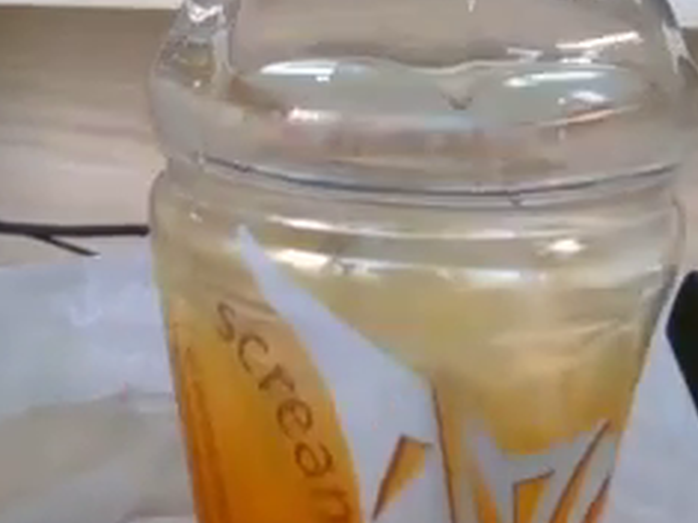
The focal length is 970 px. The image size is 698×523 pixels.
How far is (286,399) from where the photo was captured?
0.112 meters

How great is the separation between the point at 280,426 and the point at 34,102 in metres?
0.449

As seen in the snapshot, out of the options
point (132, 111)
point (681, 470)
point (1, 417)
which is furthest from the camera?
point (132, 111)

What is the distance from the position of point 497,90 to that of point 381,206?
16 mm

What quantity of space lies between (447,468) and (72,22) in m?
0.436

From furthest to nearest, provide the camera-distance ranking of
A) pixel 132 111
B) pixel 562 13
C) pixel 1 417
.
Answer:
pixel 132 111
pixel 1 417
pixel 562 13

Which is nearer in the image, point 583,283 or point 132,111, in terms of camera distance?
point 583,283

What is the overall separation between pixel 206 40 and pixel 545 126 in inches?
1.56

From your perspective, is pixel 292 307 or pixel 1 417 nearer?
pixel 292 307

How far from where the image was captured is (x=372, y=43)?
10.3 cm

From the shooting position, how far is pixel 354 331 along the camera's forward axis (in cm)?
10.6

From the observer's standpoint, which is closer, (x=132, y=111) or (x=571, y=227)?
(x=571, y=227)

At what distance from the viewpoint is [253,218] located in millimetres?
109

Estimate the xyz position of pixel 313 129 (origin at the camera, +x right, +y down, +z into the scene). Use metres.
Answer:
(-0.004, -0.014, 0.104)

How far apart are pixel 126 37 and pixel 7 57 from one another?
0.240ft

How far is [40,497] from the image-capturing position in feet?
0.876

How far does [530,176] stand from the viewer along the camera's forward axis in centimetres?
10.3

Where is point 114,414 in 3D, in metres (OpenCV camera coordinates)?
(-0.066, 0.043, 0.266)

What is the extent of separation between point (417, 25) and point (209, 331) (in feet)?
0.139

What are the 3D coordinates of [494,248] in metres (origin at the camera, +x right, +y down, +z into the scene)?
(0.015, -0.001, 0.104)

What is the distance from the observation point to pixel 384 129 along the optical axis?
0.336 feet

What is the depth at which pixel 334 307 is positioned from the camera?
106 millimetres

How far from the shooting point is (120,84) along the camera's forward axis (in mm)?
503
